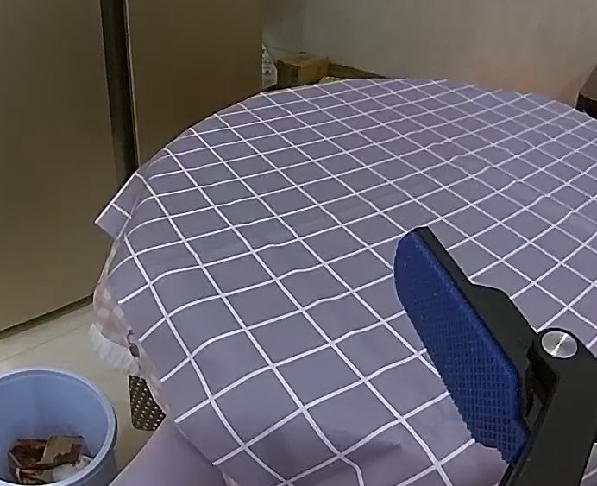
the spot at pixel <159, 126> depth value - 1187 mm
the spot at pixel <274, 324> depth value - 322 mm
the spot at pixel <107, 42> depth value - 1003 mm
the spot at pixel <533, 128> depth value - 573 mm
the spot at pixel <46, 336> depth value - 1163 mm
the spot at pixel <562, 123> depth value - 586 mm
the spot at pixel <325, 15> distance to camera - 1624 mm
